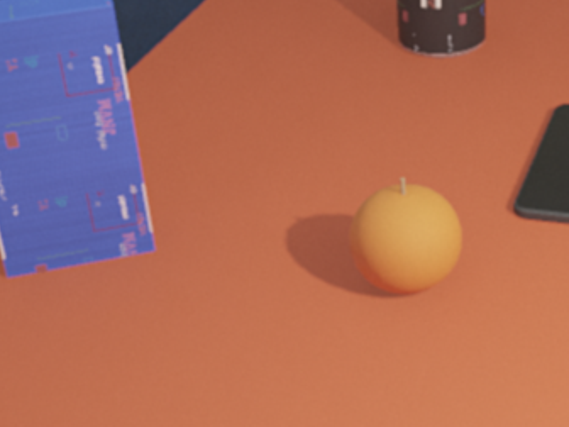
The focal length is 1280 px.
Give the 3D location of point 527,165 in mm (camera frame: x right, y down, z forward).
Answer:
(169, -34, 883)

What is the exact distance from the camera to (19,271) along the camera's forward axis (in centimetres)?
81.8

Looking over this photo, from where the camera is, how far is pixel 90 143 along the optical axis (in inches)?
30.89

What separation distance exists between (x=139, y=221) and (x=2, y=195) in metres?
0.085

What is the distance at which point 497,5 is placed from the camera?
1.134 m

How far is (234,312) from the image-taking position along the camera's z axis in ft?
2.505

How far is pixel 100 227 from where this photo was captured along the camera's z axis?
2.672 ft

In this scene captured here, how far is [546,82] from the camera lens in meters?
0.993

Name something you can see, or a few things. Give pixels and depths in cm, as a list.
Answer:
- box (53, 127): 77.5 cm

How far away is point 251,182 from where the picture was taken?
2.946ft

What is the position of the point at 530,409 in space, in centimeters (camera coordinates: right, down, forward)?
(12.9, 10.2, 66.2)

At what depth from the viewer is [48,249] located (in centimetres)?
81.5
